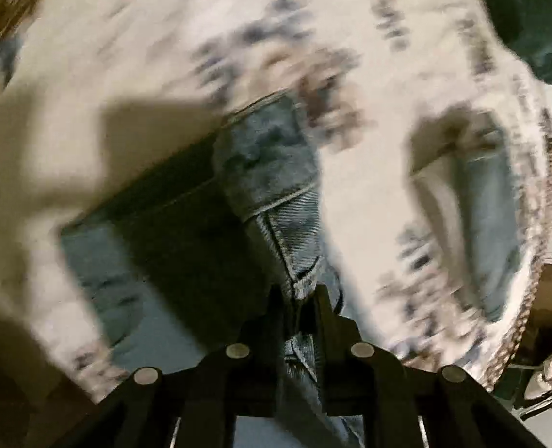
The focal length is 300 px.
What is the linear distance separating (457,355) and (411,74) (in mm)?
474

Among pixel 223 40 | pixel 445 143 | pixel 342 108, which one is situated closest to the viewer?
pixel 223 40

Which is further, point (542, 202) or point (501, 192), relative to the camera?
point (542, 202)

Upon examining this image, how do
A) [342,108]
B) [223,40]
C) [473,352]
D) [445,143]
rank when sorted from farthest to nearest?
1. [473,352]
2. [445,143]
3. [342,108]
4. [223,40]

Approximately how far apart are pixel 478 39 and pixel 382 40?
39.7 cm

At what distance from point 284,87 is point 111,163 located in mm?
164

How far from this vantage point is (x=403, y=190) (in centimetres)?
32.9

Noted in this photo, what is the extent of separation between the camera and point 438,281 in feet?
1.227

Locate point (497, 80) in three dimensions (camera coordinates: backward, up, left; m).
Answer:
(-0.498, 0.343, -0.524)

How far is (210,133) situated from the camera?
22.6cm

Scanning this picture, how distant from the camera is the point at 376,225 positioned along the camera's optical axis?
0.311 m

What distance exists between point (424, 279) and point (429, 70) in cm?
30.6

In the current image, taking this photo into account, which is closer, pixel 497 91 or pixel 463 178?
pixel 463 178

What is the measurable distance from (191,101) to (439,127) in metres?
0.340

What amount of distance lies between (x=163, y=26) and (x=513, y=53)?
101.2cm

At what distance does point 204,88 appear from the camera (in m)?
0.221

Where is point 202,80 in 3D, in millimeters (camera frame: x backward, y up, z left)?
(-219, 118, 63)

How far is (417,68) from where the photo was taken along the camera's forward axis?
33.9 cm

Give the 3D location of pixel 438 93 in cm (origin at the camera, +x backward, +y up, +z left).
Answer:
(-36.3, 19.5, -24.0)

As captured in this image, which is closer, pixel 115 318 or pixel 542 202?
pixel 115 318

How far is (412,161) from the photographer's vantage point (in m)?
0.335

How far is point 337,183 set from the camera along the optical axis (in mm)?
284

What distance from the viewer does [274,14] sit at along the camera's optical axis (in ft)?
0.790
